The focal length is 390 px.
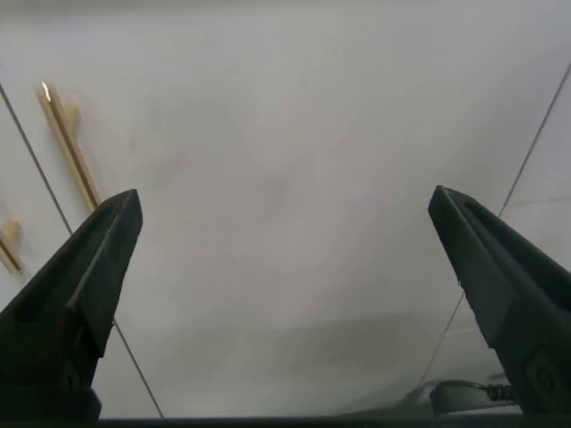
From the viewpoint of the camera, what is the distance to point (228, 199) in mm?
315

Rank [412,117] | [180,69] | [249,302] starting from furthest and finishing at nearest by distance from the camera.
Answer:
[249,302] → [412,117] → [180,69]

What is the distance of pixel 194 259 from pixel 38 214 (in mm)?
135

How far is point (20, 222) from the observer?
0.952 feet

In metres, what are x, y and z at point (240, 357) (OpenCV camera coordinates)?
(-0.057, 0.184, 0.486)

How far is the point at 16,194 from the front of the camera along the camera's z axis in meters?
0.274

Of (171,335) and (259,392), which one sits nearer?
(171,335)

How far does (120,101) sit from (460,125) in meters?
0.254

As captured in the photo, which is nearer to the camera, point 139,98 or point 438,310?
point 139,98

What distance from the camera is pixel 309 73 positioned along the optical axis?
258mm

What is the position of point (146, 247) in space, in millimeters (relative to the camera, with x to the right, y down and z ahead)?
(-123, 30, 333)

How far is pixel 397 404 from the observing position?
2.244ft

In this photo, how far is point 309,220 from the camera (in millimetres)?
347

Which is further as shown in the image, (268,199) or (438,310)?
(438,310)

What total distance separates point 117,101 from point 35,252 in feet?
0.535

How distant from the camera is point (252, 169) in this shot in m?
0.301

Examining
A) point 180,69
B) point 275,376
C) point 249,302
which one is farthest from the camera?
point 275,376

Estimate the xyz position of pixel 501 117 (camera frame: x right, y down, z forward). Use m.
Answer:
(0.170, -0.076, 0.313)

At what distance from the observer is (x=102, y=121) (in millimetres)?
252

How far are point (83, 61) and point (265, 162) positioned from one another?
140mm

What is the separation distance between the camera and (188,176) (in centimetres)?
29.3

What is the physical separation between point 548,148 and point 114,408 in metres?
0.602

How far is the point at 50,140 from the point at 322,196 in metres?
0.212
